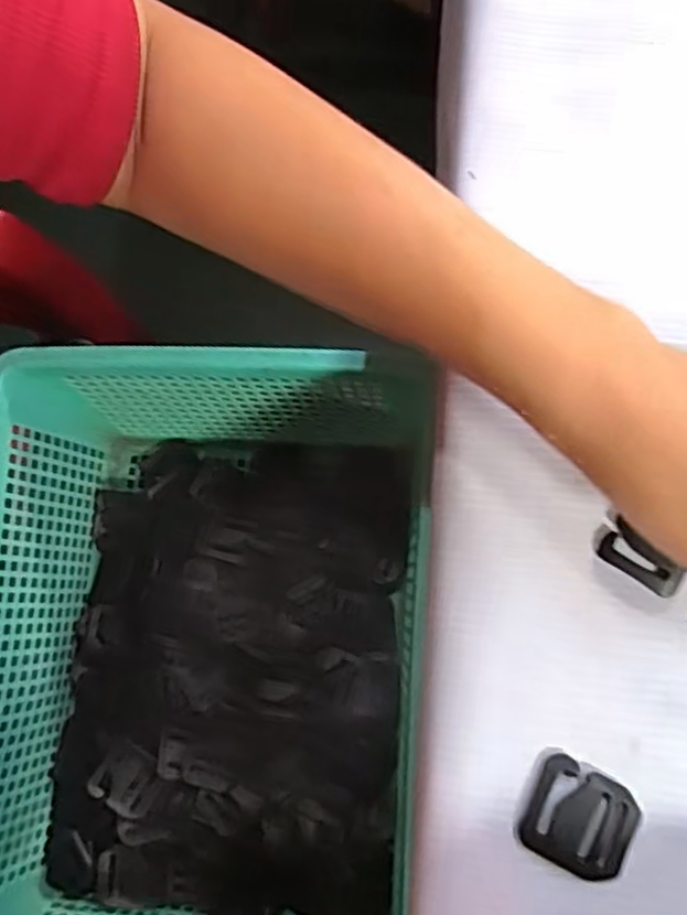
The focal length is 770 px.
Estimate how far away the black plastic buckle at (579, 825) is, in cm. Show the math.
Edge pixels: (527, 793), (630, 845)
Actual size ≈ 3.8 cm
Apparent size = √((630 − 527)² + (845 − 793)²) = 115 px
Depth = focal length × actual size ÷ apparent size = 770 × 3.8 ÷ 115 = 25.4 cm
